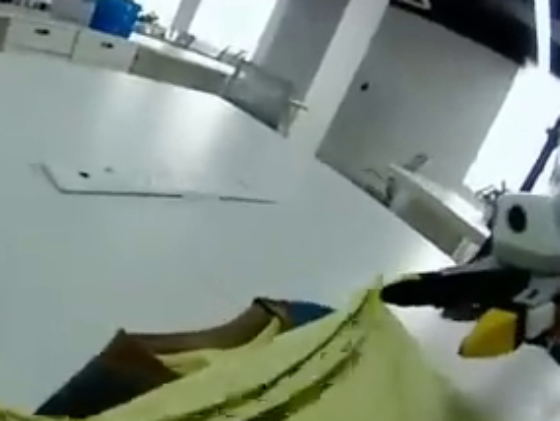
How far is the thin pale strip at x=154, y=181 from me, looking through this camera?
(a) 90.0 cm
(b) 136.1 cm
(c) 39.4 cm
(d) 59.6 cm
(c)
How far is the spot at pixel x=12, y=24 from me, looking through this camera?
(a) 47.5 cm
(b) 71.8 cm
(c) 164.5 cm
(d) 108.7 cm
(c)
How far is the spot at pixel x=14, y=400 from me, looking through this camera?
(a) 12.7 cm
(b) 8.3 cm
(a)
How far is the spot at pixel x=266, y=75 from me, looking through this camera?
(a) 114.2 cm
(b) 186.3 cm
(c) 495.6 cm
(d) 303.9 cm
(d)
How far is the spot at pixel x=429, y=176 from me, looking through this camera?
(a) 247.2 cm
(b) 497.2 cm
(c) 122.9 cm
(b)
